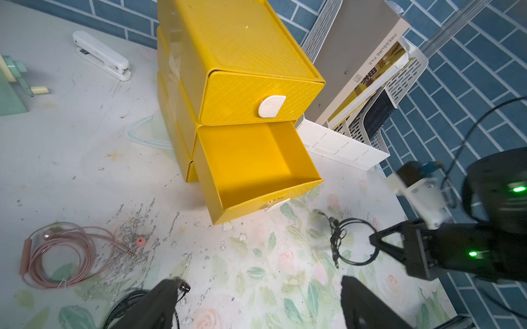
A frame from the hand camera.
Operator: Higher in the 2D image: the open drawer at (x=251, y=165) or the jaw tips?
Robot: the open drawer at (x=251, y=165)
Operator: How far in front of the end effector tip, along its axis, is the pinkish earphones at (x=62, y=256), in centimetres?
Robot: 10.6
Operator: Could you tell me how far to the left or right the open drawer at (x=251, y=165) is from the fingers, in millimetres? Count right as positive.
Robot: -11
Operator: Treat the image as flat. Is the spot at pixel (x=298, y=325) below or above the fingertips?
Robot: below
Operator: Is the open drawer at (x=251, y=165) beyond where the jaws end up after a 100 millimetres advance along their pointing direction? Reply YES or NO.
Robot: YES
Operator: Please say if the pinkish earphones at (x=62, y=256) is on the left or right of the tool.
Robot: left
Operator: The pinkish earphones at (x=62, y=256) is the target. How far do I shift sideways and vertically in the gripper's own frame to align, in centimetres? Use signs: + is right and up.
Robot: -25.1, -10.4
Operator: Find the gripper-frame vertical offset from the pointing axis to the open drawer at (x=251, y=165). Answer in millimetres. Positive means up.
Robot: -43
